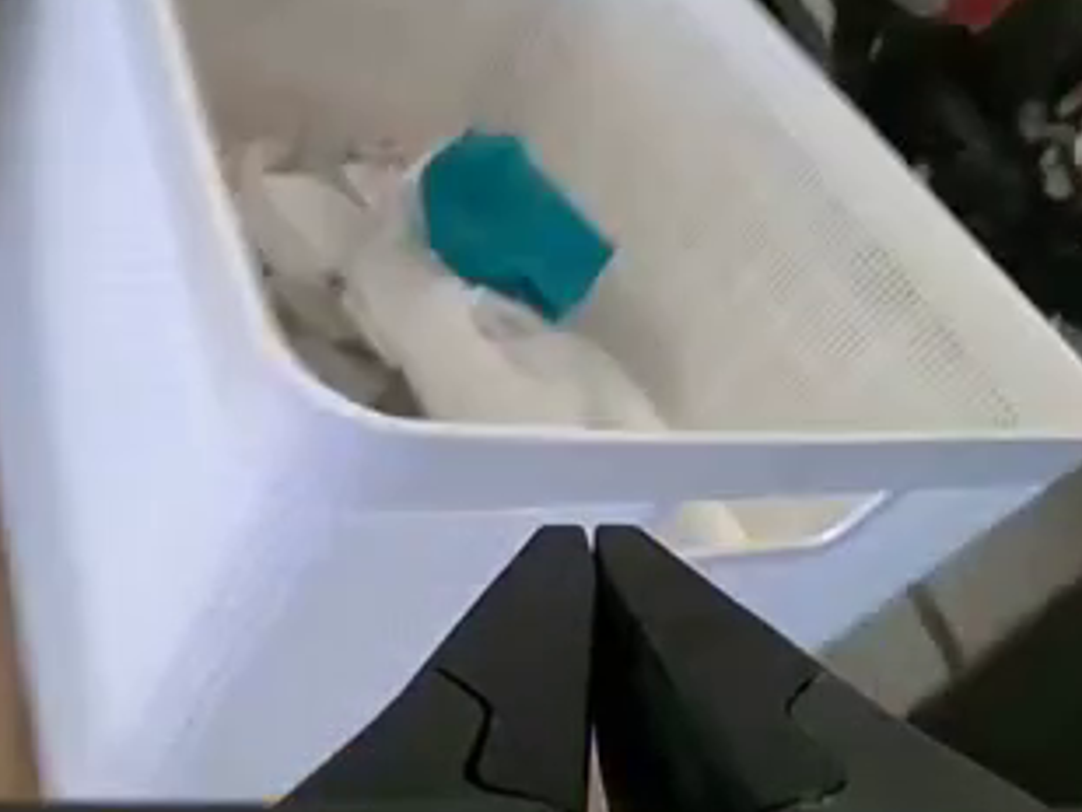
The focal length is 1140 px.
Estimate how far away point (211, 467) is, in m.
0.230
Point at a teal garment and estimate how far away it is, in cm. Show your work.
Location: (523, 246)
Edge pixels: (442, 156), (576, 308)
Size in the image = √((576 − 442)² + (308 − 156)²) = 203 px
Physical size ≈ 8.5 cm
Distance = focal length × physical size / size in the image = 1140 × 8.5 / 203 = 47.7 cm
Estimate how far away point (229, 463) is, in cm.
22.2
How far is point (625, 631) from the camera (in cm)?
8.5
